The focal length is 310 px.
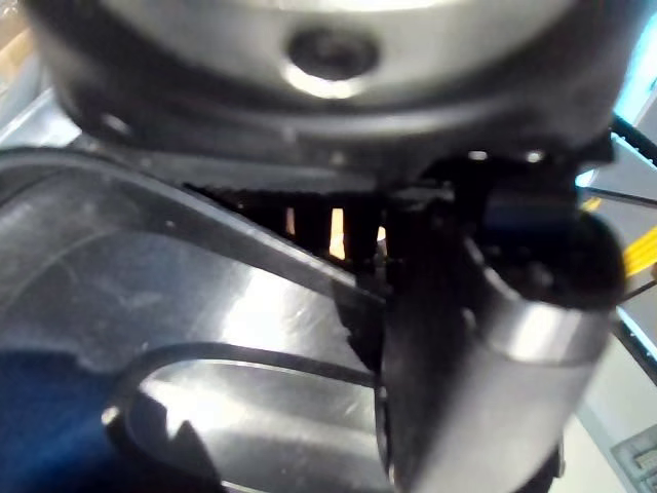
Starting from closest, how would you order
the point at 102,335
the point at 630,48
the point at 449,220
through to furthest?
the point at 630,48, the point at 449,220, the point at 102,335

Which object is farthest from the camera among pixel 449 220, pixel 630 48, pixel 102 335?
pixel 102 335

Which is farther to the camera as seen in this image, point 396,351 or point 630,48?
point 396,351

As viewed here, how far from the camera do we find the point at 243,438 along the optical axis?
0.124m

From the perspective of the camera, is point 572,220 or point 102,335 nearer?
point 572,220

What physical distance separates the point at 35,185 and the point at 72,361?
0.052 m

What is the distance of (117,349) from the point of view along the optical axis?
0.100 meters

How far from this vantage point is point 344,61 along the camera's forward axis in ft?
0.145

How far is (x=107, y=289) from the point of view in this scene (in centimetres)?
9.3

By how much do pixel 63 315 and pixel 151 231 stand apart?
0.111 feet

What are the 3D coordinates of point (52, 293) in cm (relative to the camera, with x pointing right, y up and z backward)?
(-8.0, -0.8, -8.5)

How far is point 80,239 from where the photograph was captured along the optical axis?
0.104 meters

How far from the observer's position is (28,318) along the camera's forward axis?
0.082 meters

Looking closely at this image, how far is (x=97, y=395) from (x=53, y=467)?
0.072ft

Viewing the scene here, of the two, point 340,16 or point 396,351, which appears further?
point 396,351

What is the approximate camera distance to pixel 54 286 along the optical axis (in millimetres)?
84

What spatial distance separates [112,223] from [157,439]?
0.077 m

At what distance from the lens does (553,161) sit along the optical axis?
0.047 meters

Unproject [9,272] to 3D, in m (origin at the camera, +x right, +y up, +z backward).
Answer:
(-0.084, -0.002, -0.075)

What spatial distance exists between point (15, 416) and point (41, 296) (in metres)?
0.034

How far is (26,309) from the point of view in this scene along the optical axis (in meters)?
0.082

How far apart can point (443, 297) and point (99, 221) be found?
0.355ft

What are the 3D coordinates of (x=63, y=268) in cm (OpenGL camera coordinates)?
(-7.6, -0.1, -8.3)
